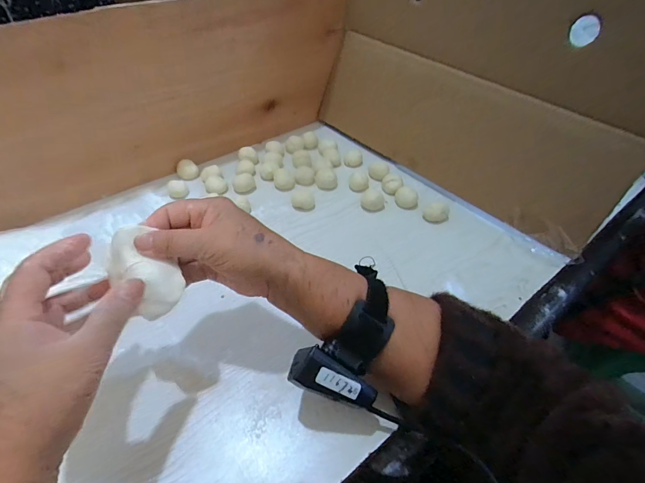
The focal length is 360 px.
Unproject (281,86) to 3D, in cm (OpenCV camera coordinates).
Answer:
(-6.6, -25.0, 57.5)

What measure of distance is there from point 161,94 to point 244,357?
1.193 ft

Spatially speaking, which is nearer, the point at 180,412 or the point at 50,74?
the point at 180,412

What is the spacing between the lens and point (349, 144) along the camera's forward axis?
0.600 m

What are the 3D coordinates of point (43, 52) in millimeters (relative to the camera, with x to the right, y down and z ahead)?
(-295, -200, 378)

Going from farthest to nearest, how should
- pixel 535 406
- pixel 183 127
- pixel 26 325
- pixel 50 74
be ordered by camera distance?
pixel 183 127 > pixel 50 74 > pixel 535 406 > pixel 26 325

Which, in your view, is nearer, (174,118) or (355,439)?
(355,439)

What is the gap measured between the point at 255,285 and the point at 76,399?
0.443ft

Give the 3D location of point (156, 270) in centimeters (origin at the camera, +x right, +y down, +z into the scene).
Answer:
(-12.8, 2.2, 27.5)

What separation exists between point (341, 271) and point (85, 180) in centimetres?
40.1

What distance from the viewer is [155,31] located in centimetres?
42.4

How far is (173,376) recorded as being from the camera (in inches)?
13.63

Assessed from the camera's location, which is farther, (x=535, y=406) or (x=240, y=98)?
(x=240, y=98)

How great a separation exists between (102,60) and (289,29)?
247 mm

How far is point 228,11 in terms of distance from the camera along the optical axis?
0.459 meters

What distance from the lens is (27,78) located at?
0.387 m

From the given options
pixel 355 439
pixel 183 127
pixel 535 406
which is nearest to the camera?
pixel 535 406

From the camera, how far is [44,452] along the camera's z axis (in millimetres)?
197

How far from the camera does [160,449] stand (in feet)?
0.999

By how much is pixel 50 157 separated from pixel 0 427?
37.1 centimetres

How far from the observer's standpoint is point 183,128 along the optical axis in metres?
0.529

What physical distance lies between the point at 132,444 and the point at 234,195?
311 millimetres

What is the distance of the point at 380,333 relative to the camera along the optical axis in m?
0.284
